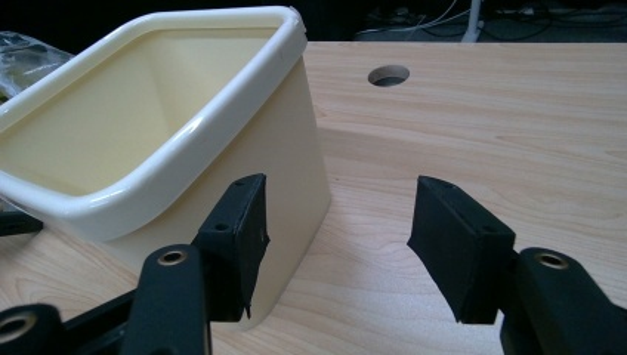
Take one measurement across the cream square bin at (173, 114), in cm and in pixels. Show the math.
Physical size ≈ 20.7 cm
Opposite edges: (67, 65), (328, 201)
Size in the image = sqrt((328 - 67)^2 + (201 - 65)^2) = 294 px
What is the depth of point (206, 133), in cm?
12.8
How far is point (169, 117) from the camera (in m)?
0.28
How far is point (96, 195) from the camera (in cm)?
10.8
